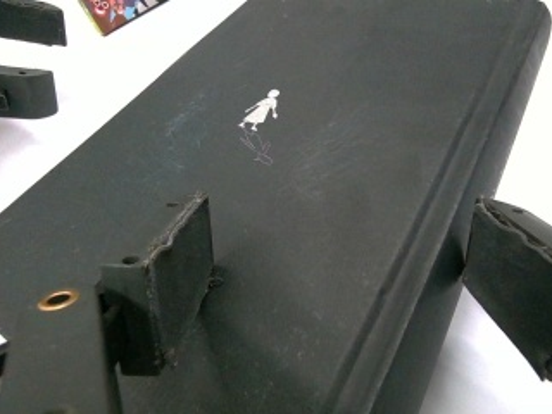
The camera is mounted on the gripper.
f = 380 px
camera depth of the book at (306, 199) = 10 centimeters.
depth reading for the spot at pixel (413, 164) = 10 centimeters.
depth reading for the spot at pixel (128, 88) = 26 centimeters.
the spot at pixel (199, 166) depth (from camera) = 13 centimeters.
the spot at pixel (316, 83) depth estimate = 15 centimeters.
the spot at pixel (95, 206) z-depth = 13 centimeters.
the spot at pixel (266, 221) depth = 10 centimeters.
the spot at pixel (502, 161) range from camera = 12 centimeters.
